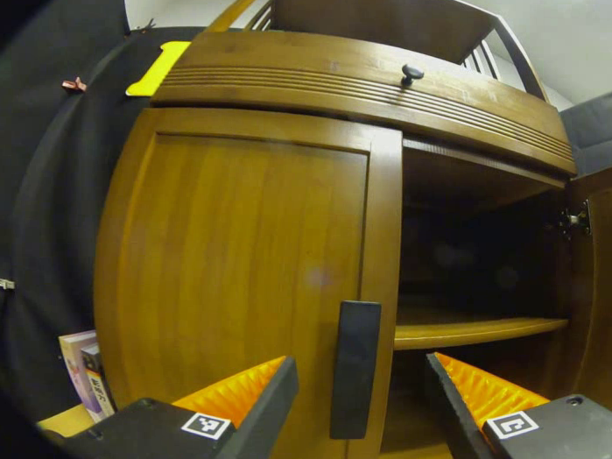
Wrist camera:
1. Okay, how far behind the surface at (x=308, y=401) does the surface at (x=414, y=149) sit in millimetres?
57 millimetres
2. By what amount is the surface at (x=563, y=84) deeper than the surface at (x=283, y=186) in millimetres?
1083 millimetres
3. Quick one: how much further out is the surface at (x=564, y=97) than the surface at (x=262, y=181) in millimetres?
1195 millimetres
4. distance from camera to the surface at (x=531, y=363) in millimetres?
279 millimetres
5. dist the surface at (x=308, y=401) to the surface at (x=262, y=181) in millimetres?
224 millimetres
